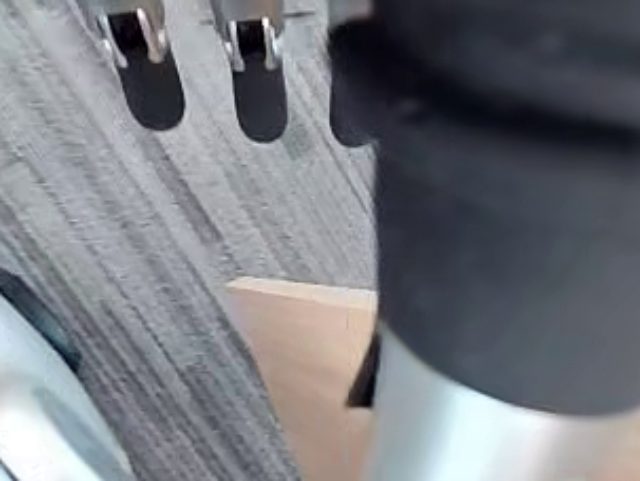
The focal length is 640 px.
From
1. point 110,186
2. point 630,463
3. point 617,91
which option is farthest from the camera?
point 110,186

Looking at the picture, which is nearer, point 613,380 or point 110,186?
point 613,380

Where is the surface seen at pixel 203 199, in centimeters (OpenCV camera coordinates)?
(-10.6, -3.8, 59.1)

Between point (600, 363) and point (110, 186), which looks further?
point (110, 186)

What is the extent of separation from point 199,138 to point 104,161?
87 mm

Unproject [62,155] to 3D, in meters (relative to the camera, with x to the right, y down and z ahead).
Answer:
(-0.214, -0.071, 0.541)

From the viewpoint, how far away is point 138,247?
0.566 meters

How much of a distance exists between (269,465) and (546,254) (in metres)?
0.602

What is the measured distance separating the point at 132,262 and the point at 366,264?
23.4 cm

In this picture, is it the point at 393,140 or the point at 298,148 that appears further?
the point at 298,148

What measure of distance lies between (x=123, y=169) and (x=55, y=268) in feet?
0.331

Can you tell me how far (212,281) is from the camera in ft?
1.943

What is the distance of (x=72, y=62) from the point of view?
546mm

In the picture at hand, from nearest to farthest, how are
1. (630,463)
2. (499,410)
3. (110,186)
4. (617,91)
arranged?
(617,91)
(499,410)
(630,463)
(110,186)

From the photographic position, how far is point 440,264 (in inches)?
2.27

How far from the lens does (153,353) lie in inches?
22.40

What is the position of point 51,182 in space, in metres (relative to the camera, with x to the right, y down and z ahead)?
(-0.221, -0.048, 0.537)

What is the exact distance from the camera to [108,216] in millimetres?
556

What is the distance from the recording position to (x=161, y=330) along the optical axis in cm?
57.2

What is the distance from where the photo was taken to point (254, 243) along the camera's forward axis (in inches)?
24.08

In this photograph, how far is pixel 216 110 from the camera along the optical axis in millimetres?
599

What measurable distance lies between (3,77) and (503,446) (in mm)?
552
